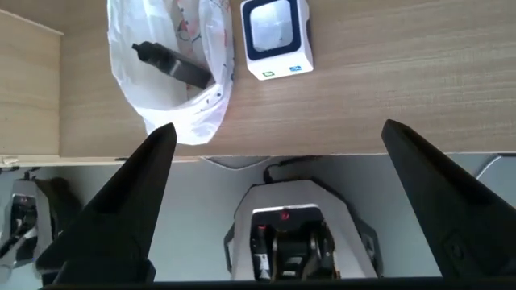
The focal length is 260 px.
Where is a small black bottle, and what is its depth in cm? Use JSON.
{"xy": [176, 65], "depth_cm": 42.2}
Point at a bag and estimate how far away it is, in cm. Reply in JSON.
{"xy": [187, 24], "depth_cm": 51.3}
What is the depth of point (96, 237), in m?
0.070
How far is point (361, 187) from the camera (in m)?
1.063
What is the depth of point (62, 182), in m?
1.690
